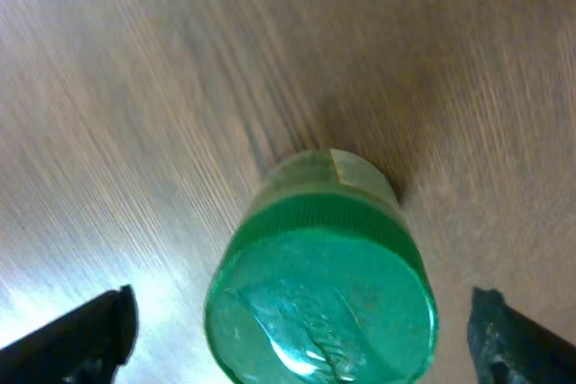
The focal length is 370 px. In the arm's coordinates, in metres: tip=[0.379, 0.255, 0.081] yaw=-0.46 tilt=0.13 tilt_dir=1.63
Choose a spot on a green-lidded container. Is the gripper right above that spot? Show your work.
Green-lidded container: at (320, 312)
Spot straight below the gripper: (293, 308)
Error right in the image ~ 0.008 m
Error up in the image ~ -0.002 m
Image right, in the arm's axes = (cos(yaw), sin(yaw)) = (cos(-0.46), sin(-0.46)) = (0.896, -0.444)
Image up, in the arm's axes = (-sin(yaw), cos(yaw)) = (0.444, 0.896)
Move = error right * image right + error up * image up = 0.008 * (0.896, -0.444) + (-0.002) * (0.444, 0.896) = (0.006, -0.005) m
Goal = tip + move = (0.379, 0.255) + (0.006, -0.005) = (0.385, 0.250) m
Distance to move = sqrt(0.006**2 + (-0.005)**2) = 0.008 m
Lined up (within 0.02 m)? 0.008 < 0.02, so yes
